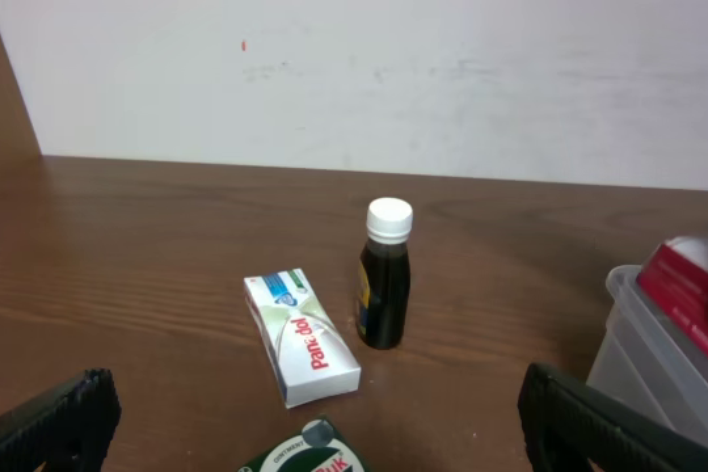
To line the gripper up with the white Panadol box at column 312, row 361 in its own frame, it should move 0.3 cm right and 12.2 cm down.
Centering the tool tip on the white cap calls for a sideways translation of 5.3 cm right.
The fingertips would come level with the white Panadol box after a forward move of 14.2 cm.
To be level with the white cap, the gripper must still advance 18.5 cm.
